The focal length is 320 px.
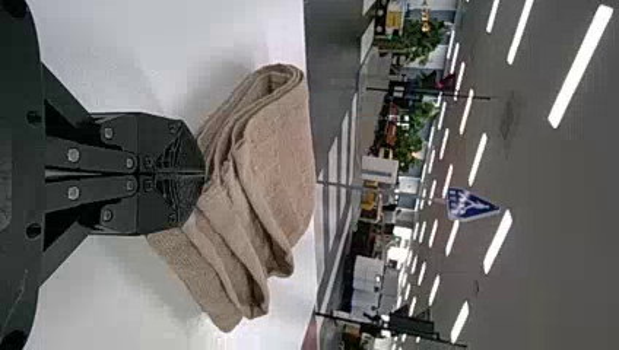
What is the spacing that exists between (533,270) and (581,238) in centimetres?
97.3

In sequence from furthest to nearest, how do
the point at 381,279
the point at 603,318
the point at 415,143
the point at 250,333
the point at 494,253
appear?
the point at 415,143, the point at 381,279, the point at 494,253, the point at 603,318, the point at 250,333

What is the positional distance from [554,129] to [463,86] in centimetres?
655.5

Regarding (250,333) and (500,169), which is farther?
(500,169)

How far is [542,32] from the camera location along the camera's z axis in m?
4.40

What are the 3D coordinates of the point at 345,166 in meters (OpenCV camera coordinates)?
(0.701, -0.133, 6.257)

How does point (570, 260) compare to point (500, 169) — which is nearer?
point (570, 260)

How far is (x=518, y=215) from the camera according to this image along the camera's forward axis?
4315 mm

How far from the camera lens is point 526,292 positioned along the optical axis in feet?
12.41

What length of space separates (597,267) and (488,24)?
6.84 meters

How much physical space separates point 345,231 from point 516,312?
3973mm

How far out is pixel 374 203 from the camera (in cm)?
902.7

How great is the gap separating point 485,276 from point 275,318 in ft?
18.82

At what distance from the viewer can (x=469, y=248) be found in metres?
6.40

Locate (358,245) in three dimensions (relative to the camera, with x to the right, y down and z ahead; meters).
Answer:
(1.436, 2.128, 9.328)

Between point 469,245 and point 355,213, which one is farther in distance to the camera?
point 355,213

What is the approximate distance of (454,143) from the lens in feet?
30.73

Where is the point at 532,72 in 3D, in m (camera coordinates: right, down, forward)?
(3.258, -1.490, 4.584)

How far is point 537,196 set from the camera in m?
3.83

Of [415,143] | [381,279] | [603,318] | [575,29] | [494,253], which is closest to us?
[603,318]

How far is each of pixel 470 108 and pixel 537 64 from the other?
151.11 inches

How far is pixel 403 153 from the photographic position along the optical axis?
35.941 feet

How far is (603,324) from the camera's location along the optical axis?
248.9 cm
